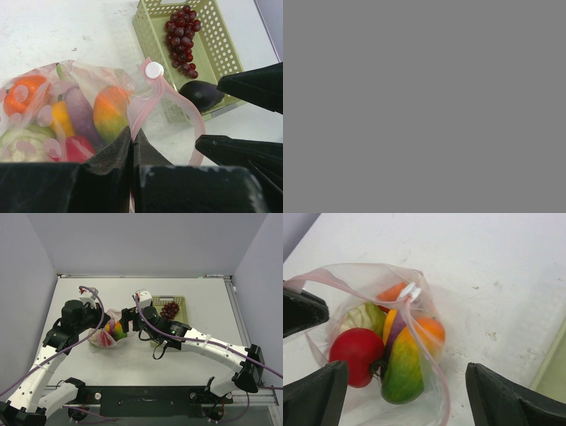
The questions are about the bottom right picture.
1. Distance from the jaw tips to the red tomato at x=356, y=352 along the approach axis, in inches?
3.8
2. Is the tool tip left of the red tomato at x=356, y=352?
Nope
